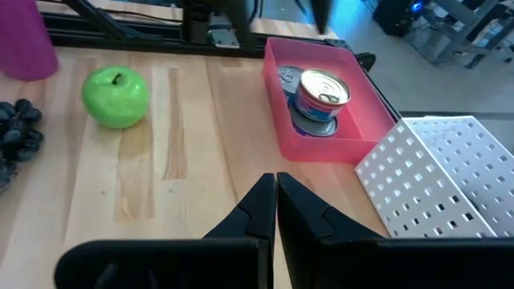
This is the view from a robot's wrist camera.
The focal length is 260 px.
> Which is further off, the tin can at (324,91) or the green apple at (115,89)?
the tin can
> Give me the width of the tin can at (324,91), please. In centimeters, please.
approximately 7.9cm
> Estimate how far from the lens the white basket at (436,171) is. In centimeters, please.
approximately 29.3cm
